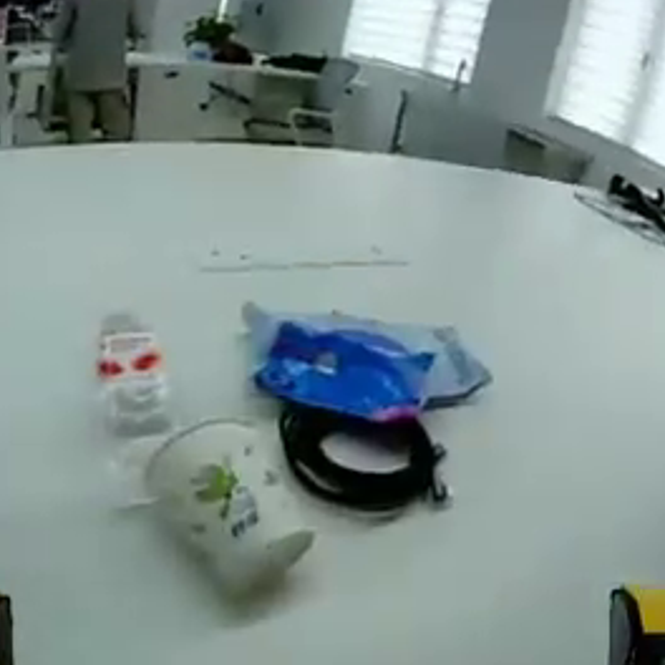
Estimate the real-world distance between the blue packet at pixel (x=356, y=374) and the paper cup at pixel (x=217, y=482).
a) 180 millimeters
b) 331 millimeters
a
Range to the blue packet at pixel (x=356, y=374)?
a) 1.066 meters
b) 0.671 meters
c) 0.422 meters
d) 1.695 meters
c
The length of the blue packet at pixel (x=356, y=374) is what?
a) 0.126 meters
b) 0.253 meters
a
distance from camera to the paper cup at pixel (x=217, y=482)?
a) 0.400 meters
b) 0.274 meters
b
